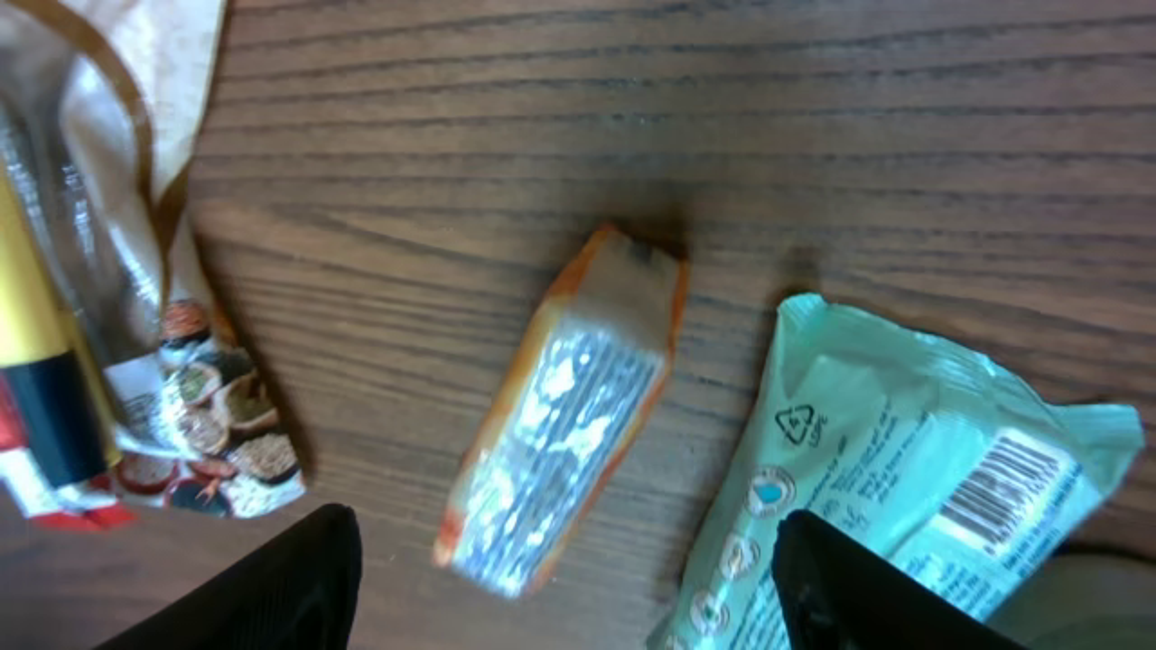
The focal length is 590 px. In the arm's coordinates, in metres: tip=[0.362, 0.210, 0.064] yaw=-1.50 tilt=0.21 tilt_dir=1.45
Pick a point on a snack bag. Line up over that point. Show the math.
Snack bag: pixel (580, 390)
Spot straight below the gripper: (593, 467)
Offset right in the image ≈ -0.002 m
Offset up in the image ≈ 0.017 m
Image right, in the arm's axes = (cos(yaw), sin(yaw)) = (cos(-1.50), sin(-1.50)) = (0.071, -0.997)
Image up, in the arm's axes = (-sin(yaw), cos(yaw)) = (0.997, 0.071)
Move = offset right × image right + offset up × image up = -0.002 × (0.071, -0.997) + 0.017 × (0.997, 0.071) = (0.017, 0.003) m
Target = tip + move = (0.362, 0.210) + (0.017, 0.003) = (0.379, 0.213) m
Distance to move = √(0.017² + 0.003²) = 0.017 m
Lined up already (within 0.02 m)? 0.017 < 0.02, so yes
